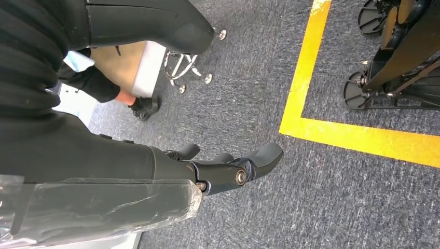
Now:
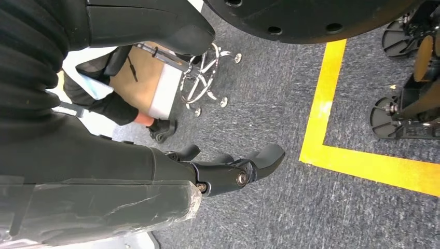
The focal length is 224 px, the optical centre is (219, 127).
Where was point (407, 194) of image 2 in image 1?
[371, 158]
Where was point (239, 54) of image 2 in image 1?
[224, 31]
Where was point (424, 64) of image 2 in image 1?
[389, 32]
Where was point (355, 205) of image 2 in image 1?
[327, 170]
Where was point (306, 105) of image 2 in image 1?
[287, 80]
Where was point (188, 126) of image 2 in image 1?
[172, 103]
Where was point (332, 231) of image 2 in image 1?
[306, 194]
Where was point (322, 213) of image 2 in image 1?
[298, 179]
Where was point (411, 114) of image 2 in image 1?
[378, 86]
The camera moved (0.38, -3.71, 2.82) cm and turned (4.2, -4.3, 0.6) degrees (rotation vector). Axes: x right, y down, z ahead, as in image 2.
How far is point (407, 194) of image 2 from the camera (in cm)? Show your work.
Match in image 1: (371, 158)
Lens distortion: small
Without the rotation = (371, 158) rotated by (-4.2, 4.3, -0.6) degrees = (400, 175)
Shift in y = 175 - 194 = -19 px
Pixels from centre = 175 - 127 = 48 px
Depth = (focal length * move down - pixels from centre * move ahead) / shift = (224 * (-3.71) - 48 * 2.82) / (-19) = (-831.04 - 135.36) / (-19) = -966.4 / (-19) = 50.9 cm
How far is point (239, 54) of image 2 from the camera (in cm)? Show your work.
Match in image 1: (224, 31)
Lens distortion: small
Without the rotation = (224, 31) rotated by (-4.2, 4.3, -0.6) degrees = (240, 49)
Shift in y = 49 - 54 = -5 px, too small to triangulate
Estimated depth ≈ 119.8 cm
